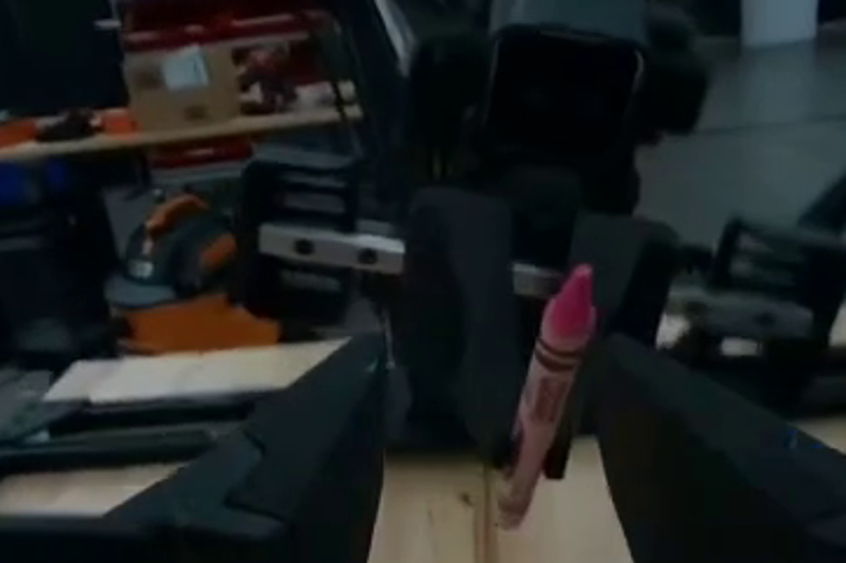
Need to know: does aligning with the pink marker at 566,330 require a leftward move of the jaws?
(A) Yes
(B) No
(B) No
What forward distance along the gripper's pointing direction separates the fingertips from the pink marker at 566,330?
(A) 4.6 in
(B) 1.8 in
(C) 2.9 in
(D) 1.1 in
(D) 1.1 in
